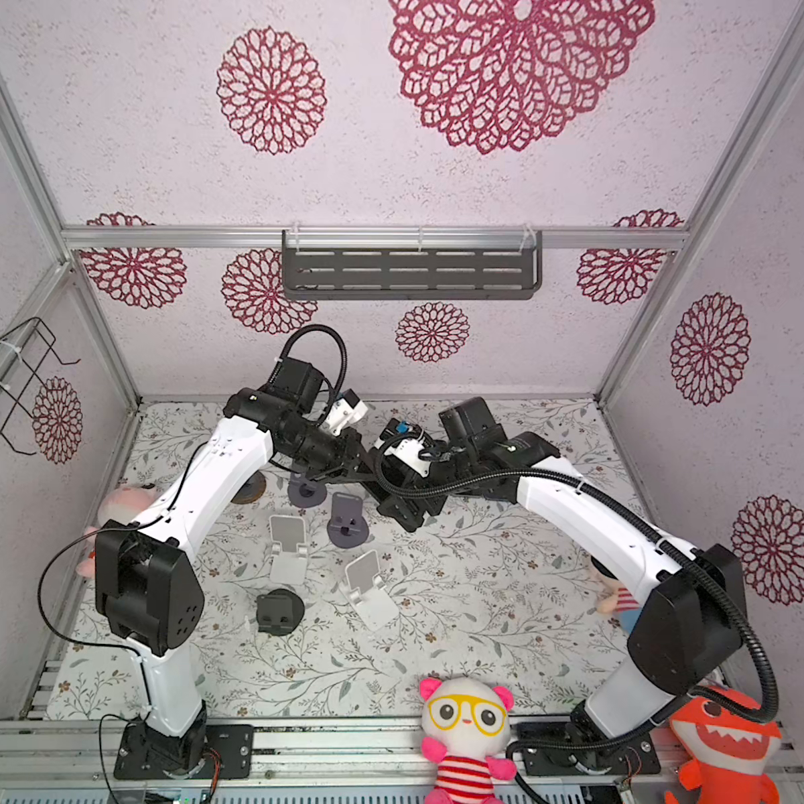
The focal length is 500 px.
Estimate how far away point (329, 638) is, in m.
0.870
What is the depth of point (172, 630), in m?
0.495
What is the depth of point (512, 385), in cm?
127.6
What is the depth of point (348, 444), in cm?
70.9
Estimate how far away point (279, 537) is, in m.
0.917
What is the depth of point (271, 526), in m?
0.901
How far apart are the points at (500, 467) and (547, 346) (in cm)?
69.0
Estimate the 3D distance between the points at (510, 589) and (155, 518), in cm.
68.4
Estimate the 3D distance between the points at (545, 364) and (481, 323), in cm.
21.8
